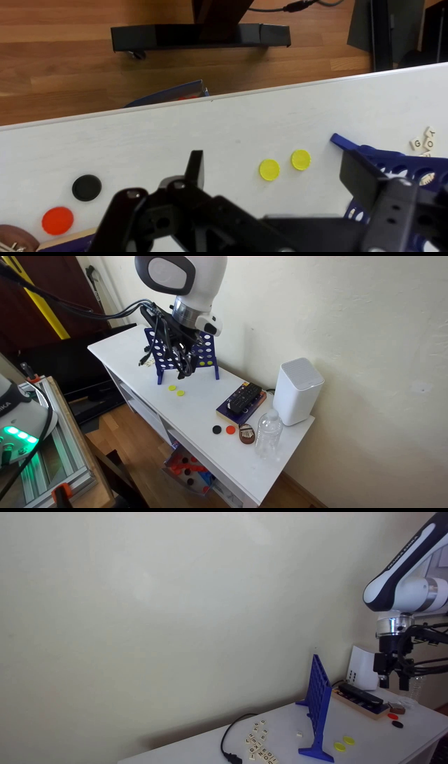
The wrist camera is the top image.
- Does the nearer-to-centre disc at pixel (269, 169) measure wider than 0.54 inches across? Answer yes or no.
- Yes
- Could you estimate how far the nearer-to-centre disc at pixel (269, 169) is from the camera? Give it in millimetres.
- About 384 millimetres
